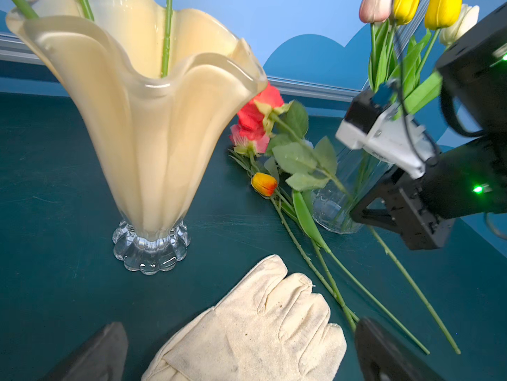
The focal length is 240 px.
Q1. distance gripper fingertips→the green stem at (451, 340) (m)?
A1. 0.393 meters

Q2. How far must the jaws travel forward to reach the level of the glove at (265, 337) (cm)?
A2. 9.5 centimeters

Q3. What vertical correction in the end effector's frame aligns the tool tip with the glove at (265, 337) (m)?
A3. Down by 0.159 meters

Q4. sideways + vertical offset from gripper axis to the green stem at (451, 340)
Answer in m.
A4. Right by 0.287 meters and down by 0.232 meters

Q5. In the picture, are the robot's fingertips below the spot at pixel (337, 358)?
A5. No

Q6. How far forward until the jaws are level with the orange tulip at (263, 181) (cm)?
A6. 29.2 centimeters

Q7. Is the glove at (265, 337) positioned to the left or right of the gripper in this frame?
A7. Right

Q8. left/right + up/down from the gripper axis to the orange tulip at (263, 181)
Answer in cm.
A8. Right by 3.5 centimeters and down by 8.4 centimeters

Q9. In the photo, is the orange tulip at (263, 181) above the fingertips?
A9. Yes

